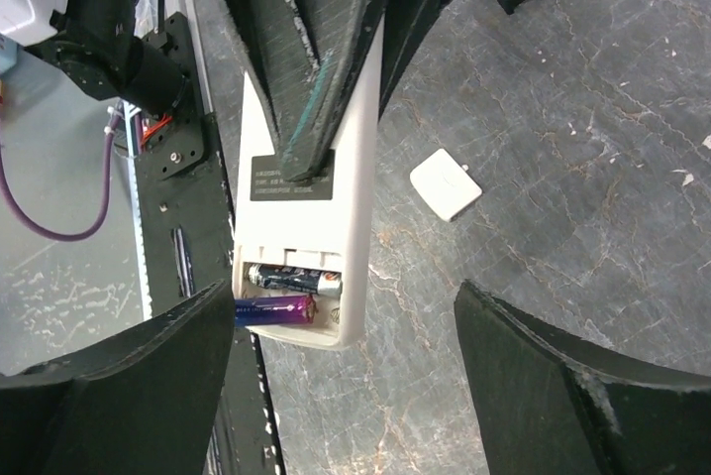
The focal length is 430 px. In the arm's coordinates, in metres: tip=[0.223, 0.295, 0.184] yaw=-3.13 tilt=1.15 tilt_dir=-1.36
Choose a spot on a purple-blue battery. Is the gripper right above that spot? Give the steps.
Purple-blue battery: at (271, 310)
Spot straight below the gripper: (344, 286)
Error right in the image ≈ -0.025 m
Error up in the image ≈ -0.008 m
Image right, in the arm's axes = (cos(yaw), sin(yaw)) = (cos(-3.13), sin(-3.13)) = (-1.000, -0.012)
Image up, in the arm's axes = (-sin(yaw), cos(yaw)) = (0.012, -1.000)
Move = error right × image right + error up × image up = -0.025 × (-1.000, -0.012) + (-0.008) × (0.012, -1.000) = (0.025, 0.008) m
New position = tip + move = (0.223, 0.295) + (0.025, 0.008) = (0.248, 0.303) m
Length of the move = √(0.025² + 0.008²) = 0.026 m
Lined up (within 0.02 m)? 0.026 ≥ 0.02, so no
